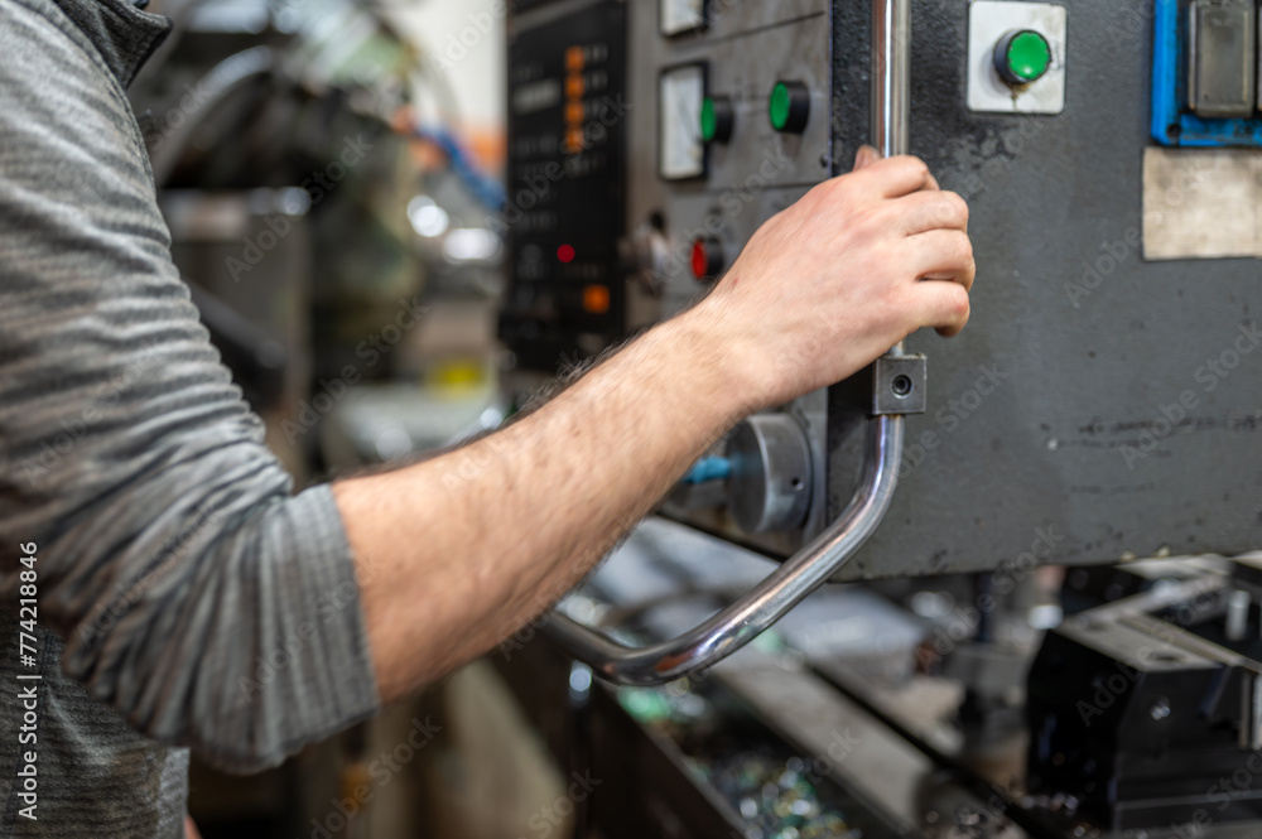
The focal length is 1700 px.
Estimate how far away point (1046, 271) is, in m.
0.995
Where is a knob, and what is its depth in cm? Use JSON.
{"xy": [769, 473], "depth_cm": 98.8}
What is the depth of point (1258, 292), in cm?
103.1
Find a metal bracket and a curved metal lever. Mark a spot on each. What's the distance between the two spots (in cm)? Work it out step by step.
Metal bracket: at (889, 386), depth ≈ 92.2 cm
Curved metal lever: at (761, 596), depth ≈ 90.9 cm
Offset in the image plane ≈ 13.2 cm
Depth offset = 92.2 - 90.9 = 1.3 cm
Distance = √(offset in the image plane² + depth offset²) = √(13.2² + 1.3²) = 13.3 cm
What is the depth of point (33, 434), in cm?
74.5
